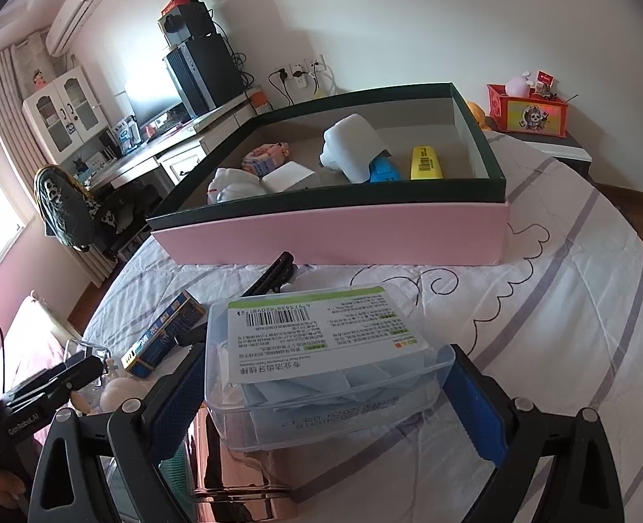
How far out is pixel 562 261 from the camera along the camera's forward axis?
0.414 ft

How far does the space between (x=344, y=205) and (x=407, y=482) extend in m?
0.14

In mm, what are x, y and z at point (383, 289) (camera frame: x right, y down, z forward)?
(28, 12, 124)

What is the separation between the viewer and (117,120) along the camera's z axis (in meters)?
1.58

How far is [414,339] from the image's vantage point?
0.09 meters

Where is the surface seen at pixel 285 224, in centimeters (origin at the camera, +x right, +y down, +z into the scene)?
(-2.3, -2.3, 17.3)

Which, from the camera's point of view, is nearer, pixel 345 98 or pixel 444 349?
pixel 444 349

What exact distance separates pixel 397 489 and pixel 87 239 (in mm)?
1818

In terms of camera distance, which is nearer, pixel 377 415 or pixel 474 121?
pixel 377 415

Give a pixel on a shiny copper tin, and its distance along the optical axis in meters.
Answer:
(234, 475), 0.077 meters

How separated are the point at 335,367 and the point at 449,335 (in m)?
0.07

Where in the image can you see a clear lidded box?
[325, 367]

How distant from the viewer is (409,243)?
0.15 m

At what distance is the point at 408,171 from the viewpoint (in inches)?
9.38

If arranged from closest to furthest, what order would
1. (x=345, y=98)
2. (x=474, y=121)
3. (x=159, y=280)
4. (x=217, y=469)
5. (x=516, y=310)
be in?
1. (x=217, y=469)
2. (x=516, y=310)
3. (x=474, y=121)
4. (x=159, y=280)
5. (x=345, y=98)

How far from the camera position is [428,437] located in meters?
0.10

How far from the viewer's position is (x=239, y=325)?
98mm

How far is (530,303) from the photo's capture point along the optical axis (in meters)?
0.12

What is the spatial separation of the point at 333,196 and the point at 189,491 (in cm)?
16.2
